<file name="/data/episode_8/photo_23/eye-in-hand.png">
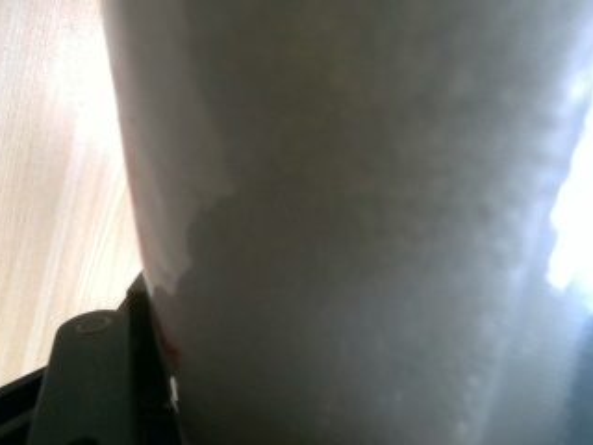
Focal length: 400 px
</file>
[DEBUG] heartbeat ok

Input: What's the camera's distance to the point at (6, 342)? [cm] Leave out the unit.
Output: 21.6
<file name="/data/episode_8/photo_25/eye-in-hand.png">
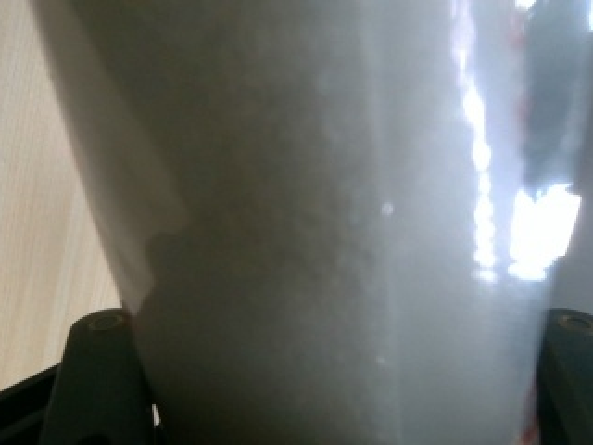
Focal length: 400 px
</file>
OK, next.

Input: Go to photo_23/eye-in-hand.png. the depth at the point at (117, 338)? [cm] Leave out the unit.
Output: 6.8
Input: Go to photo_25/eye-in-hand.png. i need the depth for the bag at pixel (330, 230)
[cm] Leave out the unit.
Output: 5.6
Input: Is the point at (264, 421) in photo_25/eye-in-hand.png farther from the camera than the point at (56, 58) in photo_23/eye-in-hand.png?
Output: no
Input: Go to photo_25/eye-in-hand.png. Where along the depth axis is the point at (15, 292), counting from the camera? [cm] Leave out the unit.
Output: 20.1
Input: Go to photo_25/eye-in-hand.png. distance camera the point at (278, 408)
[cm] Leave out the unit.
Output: 6.0
